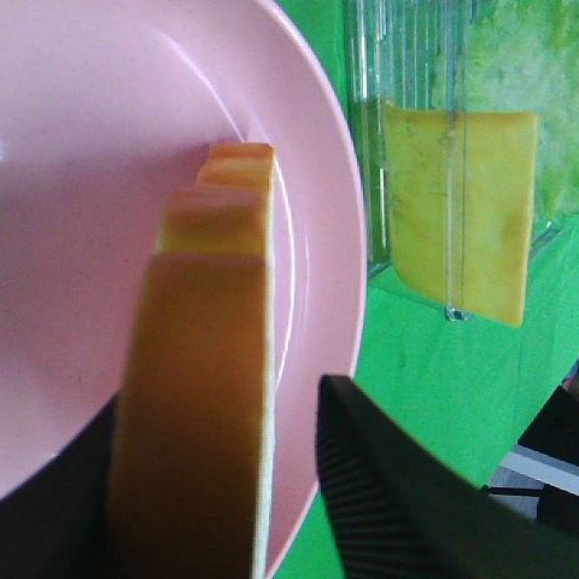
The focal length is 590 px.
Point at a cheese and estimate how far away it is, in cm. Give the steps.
Pixel: (481, 278)
Edges: (453, 304), (461, 121)
Span in pixels = sqrt((461 - 453)**2 + (304 - 121)**2) = 183 px
True span ~ 7.3 cm
Depth = focal length * true span / span in pixels = 590 * 7.3 / 183 = 23.5 cm
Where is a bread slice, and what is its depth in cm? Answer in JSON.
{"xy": [189, 481], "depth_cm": 6.9}
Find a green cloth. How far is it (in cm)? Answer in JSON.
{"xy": [462, 385], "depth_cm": 38.9}
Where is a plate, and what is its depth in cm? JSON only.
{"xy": [25, 133], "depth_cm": 14.1}
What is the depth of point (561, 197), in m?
0.315
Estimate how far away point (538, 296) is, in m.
0.475
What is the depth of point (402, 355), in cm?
31.9
